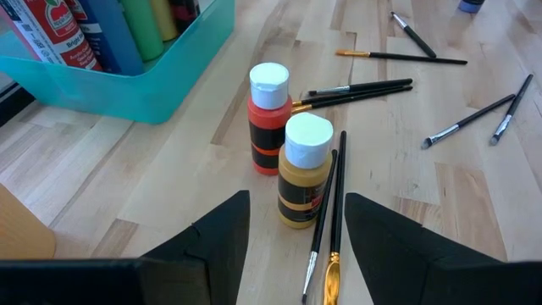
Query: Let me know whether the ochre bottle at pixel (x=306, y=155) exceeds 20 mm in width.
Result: yes
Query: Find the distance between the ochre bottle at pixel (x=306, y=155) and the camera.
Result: That's 158 mm.
